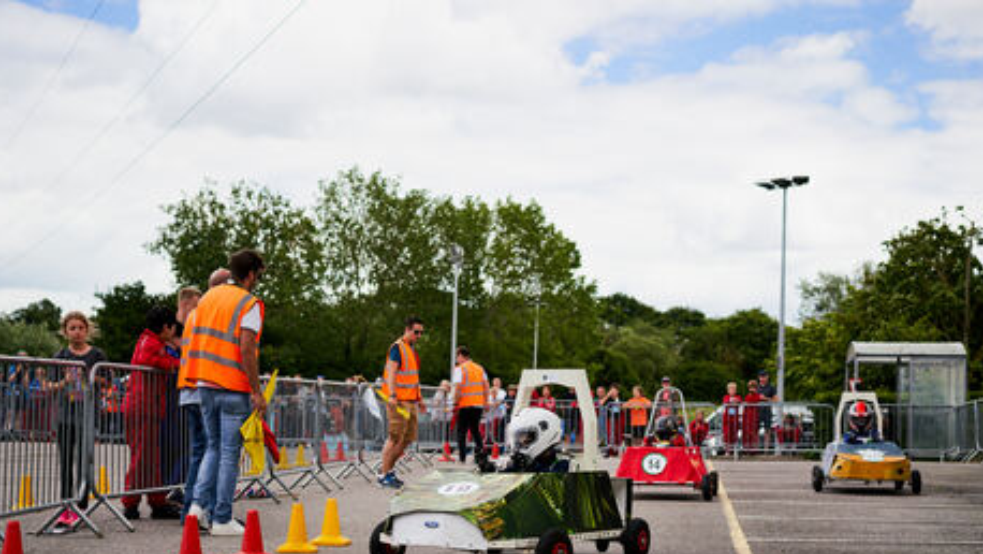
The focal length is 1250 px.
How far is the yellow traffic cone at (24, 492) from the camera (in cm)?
1012.1
